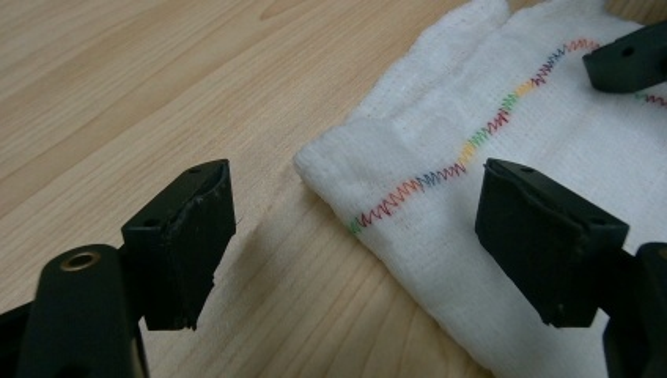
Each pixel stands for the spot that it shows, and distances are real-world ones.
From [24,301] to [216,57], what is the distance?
0.108 metres

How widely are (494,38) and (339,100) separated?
69 mm

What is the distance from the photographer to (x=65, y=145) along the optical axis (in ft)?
0.412

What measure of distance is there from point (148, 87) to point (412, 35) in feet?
0.376

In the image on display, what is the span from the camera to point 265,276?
10.7cm

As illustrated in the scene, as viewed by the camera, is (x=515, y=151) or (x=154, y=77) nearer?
(x=515, y=151)

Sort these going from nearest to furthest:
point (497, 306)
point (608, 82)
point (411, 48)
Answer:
point (497, 306)
point (608, 82)
point (411, 48)

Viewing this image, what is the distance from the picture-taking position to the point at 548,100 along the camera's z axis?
0.124 metres

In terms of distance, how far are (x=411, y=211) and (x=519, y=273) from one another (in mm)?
32

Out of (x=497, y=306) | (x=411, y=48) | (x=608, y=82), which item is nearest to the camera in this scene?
(x=497, y=306)

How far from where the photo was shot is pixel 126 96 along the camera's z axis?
5.32 inches

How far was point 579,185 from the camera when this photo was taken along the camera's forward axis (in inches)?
4.03

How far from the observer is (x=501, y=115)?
0.368ft

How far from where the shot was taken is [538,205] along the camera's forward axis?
0.072 meters

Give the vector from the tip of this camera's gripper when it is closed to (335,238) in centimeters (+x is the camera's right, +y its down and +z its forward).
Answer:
(-0.4, 2.1, 0.5)

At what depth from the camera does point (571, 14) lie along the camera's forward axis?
142 millimetres

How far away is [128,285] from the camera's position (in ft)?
0.201

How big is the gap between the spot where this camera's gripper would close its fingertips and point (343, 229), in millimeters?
19

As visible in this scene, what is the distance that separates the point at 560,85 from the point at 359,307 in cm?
11.0

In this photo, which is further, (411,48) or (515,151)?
(411,48)

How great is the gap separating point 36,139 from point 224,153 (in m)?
0.071

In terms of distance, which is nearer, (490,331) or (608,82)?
(490,331)

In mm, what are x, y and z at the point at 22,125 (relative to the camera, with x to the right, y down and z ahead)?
(-118, -24, 129)

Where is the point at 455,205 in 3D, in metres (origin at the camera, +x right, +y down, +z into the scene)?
(0.034, 0.005, 0.096)

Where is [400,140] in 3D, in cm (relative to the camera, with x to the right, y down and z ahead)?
(2.0, -1.5, 10.3)

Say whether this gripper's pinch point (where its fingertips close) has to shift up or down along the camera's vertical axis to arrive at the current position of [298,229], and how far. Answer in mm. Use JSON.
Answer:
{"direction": "down", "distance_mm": 18}

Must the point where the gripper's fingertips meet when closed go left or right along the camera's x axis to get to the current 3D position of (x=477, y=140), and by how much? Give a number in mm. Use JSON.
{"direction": "right", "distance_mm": 41}
